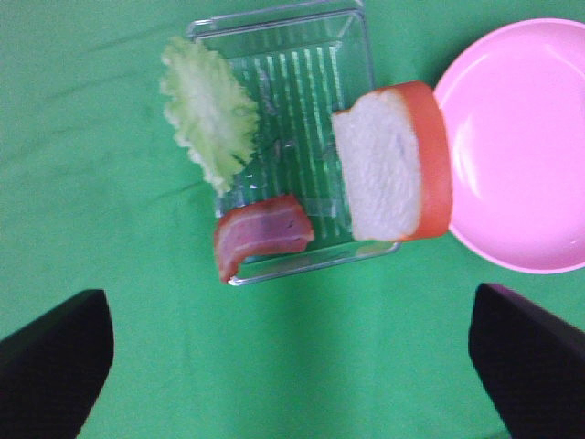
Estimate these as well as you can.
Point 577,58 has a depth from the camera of 0.388 m.
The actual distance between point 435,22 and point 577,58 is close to 0.124 m.
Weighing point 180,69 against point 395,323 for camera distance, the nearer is point 180,69.
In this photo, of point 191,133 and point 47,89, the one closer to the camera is point 191,133.
